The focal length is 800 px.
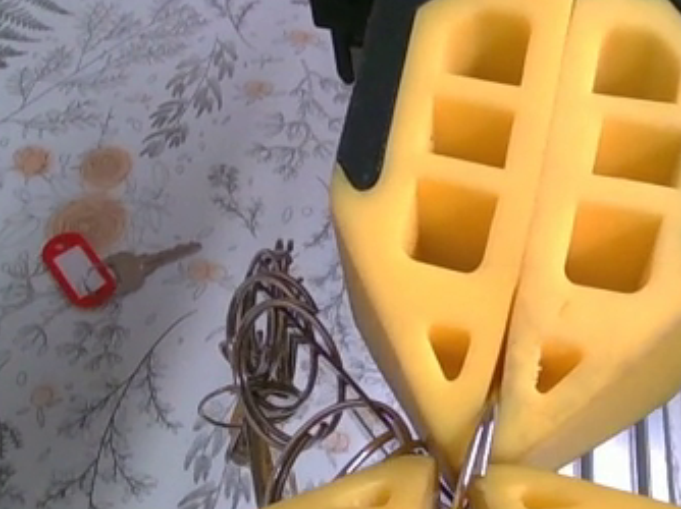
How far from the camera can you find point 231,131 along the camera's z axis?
49.2cm

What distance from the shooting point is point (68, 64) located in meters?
0.513

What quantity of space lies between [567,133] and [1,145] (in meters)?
0.440

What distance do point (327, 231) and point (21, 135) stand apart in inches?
7.18

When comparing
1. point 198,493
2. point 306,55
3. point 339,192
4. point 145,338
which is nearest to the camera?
point 339,192

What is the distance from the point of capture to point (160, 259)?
1.440 feet

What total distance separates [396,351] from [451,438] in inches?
0.45

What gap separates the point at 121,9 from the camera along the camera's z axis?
21.47 inches

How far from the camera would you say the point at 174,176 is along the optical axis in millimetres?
470

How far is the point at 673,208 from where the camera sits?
0.088 meters

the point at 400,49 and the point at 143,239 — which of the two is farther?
the point at 143,239

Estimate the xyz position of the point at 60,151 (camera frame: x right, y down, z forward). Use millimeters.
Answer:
(-156, -59, 474)

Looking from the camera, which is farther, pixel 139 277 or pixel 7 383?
pixel 139 277

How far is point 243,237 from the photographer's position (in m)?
0.450

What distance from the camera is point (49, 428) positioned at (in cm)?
38.6

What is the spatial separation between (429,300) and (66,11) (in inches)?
20.17

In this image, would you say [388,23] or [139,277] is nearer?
[388,23]

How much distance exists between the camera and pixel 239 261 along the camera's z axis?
441 mm

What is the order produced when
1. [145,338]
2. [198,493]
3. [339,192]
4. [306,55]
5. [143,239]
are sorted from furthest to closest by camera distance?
[306,55] > [143,239] > [145,338] > [198,493] > [339,192]

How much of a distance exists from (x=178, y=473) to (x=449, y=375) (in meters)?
0.306

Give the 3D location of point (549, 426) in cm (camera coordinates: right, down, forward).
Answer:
(2.3, 1.9, 8.6)

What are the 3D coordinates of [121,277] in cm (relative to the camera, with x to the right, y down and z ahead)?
(-11.0, 1.1, 43.1)

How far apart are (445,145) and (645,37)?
0.029 m
